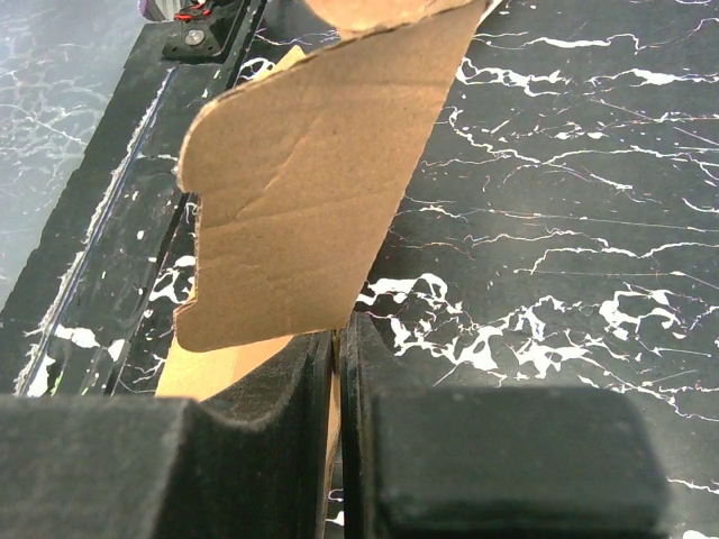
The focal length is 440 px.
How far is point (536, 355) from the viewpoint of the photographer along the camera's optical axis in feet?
0.860

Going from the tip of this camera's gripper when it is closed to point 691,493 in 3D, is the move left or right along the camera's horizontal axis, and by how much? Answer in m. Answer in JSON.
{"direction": "right", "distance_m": 0.031}

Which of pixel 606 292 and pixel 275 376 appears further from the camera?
pixel 606 292

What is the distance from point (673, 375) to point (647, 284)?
0.055 metres

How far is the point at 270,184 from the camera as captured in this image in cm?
8.1

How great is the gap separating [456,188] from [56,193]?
0.348 m

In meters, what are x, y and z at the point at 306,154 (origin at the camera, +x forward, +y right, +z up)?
(0.079, -0.010, 0.021)

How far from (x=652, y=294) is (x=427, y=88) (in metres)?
0.254

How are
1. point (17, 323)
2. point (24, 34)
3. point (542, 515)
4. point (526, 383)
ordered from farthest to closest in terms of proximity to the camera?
point (24, 34), point (17, 323), point (526, 383), point (542, 515)

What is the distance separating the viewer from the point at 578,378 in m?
0.253

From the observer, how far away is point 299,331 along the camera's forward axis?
114mm

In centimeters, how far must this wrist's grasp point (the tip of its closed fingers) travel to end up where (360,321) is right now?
1.8

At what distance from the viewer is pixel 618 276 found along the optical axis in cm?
27.1

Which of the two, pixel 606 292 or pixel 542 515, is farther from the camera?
pixel 606 292

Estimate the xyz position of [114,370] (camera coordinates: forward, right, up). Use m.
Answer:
(0.313, -0.176, -0.069)

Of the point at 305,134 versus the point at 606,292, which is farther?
the point at 606,292

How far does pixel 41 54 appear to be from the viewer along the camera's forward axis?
0.483 meters

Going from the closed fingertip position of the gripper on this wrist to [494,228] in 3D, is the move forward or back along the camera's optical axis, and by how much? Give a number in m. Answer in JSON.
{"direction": "forward", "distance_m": 0.150}

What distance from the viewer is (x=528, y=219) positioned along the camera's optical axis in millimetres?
297

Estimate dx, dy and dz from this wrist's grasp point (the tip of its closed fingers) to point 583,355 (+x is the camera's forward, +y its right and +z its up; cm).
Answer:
(10.8, 13.9, -3.1)

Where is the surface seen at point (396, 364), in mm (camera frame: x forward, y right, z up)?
(97, 8, -20)

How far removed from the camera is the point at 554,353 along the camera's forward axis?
261 mm

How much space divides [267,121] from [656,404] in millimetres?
262

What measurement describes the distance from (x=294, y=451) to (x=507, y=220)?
25.9 centimetres

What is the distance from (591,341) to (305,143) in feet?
0.794

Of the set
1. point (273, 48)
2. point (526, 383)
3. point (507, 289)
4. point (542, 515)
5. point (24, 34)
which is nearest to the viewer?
point (542, 515)

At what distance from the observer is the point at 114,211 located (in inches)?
14.69
